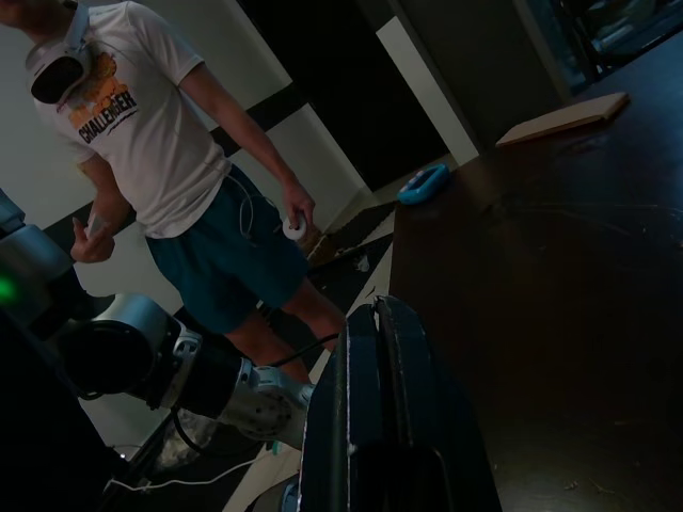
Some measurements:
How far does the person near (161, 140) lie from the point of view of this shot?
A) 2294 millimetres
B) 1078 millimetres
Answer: B
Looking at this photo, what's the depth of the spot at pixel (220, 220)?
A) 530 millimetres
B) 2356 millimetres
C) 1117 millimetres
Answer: C
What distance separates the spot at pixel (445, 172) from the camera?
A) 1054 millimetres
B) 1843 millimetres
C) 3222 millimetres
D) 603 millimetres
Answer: D
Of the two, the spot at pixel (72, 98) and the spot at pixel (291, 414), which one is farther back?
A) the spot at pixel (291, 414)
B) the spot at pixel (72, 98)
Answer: B
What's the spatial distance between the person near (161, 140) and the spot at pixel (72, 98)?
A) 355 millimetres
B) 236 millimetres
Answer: B
